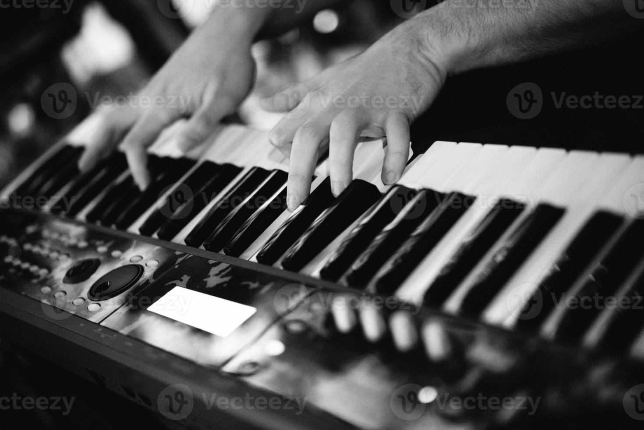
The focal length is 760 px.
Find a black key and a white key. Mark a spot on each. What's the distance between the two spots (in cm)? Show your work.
Black key: pixel (570, 266), depth ≈ 42.2 cm
White key: pixel (555, 241), depth ≈ 44.1 cm
Offset across the image ≈ 1.3 cm
Depth offset = 44.1 - 42.2 = 1.9 cm
Distance = √(offset across the image² + depth offset²) = √(1.3² + 1.9²) = 2.3 cm
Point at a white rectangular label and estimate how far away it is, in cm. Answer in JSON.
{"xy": [203, 310], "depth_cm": 50.8}
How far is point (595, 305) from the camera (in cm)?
40.2
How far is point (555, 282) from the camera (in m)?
0.418
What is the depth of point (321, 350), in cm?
43.7
